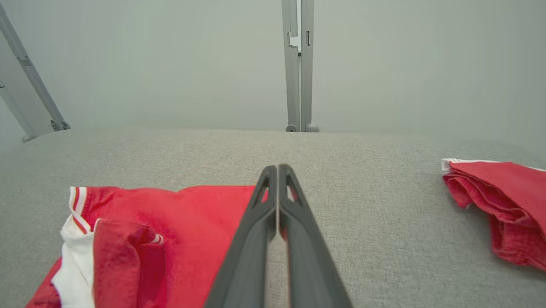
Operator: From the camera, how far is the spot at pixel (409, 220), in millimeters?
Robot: Around 248 mm.
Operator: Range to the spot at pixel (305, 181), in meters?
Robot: Around 0.305 m.
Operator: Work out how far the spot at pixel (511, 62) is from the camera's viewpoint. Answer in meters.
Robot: Around 0.527 m.
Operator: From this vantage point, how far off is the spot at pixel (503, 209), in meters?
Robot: Around 0.198 m.
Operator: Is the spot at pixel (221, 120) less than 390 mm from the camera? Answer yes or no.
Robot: No.
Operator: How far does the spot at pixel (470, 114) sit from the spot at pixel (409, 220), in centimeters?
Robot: Around 55.3 cm.
